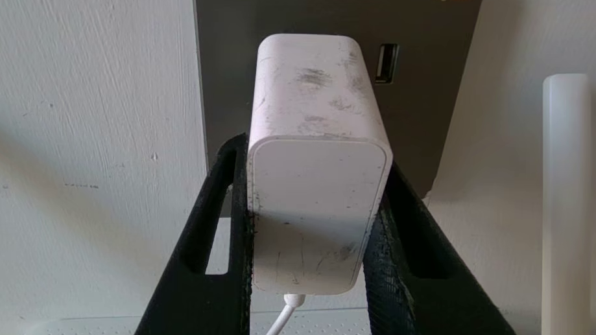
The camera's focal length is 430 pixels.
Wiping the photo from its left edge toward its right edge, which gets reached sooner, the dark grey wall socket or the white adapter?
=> The white adapter
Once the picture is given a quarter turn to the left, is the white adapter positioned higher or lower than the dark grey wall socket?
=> Lower
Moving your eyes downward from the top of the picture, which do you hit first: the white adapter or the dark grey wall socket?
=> The dark grey wall socket
